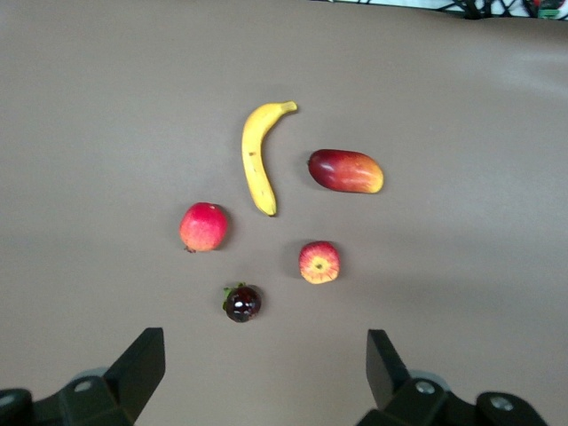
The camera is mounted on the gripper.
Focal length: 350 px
**Question:** How much is the width of the apple at [319, 263]? Tell me briefly.
**Answer:** About 2.6 in.

**Question:** Let me know the depth of the banana at [256, 158]. Answer in a sentence.
**Answer:** That's 21.9 in.

